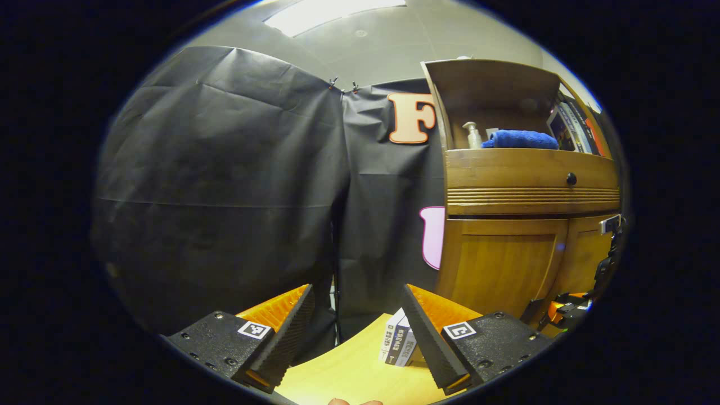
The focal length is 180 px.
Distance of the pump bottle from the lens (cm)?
around 46.0 centimetres
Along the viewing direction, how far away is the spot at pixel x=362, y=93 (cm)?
around 79.2 centimetres
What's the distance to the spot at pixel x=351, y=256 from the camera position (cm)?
around 64.6 centimetres
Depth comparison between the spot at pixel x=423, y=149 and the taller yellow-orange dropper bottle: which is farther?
can't see any taller yellow-orange dropper bottle
